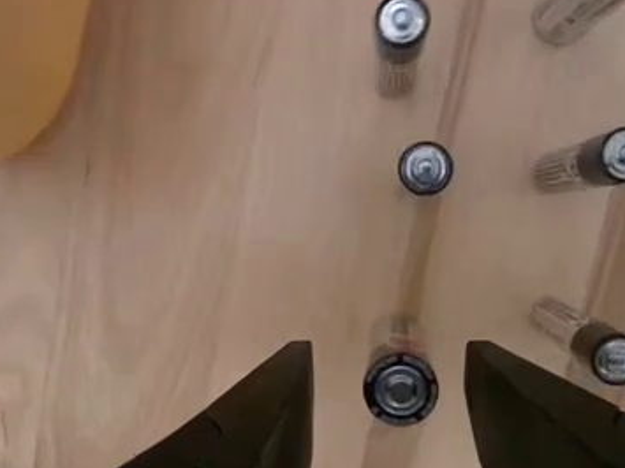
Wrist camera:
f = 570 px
Give the 3D distance separating the surface at 289,25 and the surface at 227,58. Answer in centimetres. Just the number.
Answer: 1.8
Guess how far the surface at 337,11 is from the lens. Answer in centimetres. Just the number.
Answer: 14.9
Give me the depth of the surface at 224,74. Answer in centimetres. Just the number.
Answer: 15.2
i need the depth for the surface at 477,266
Answer in centimetres. Just the number.
Answer: 14.7
How far is the surface at 227,58 from where the picture was taken, in centimetres? Just the number.
Answer: 15.2
